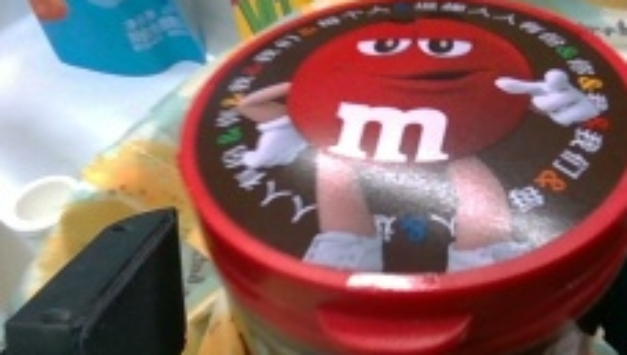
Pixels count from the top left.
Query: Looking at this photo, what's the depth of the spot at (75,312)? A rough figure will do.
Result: Roughly 0.07 meters.
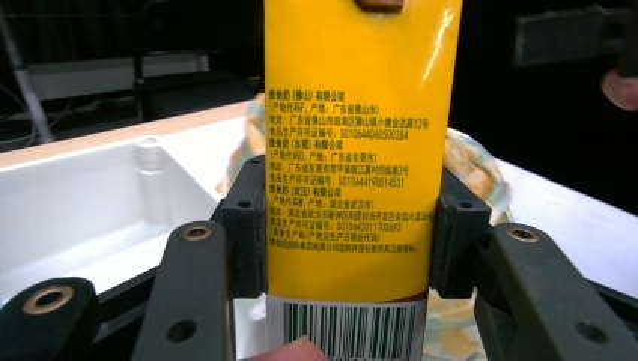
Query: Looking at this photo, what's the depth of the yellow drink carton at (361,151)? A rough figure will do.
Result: Roughly 0.08 meters.
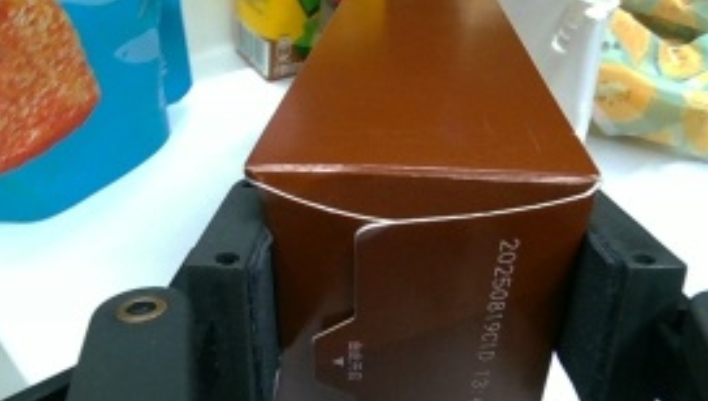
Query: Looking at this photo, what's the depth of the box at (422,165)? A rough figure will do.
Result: Roughly 0.08 meters.
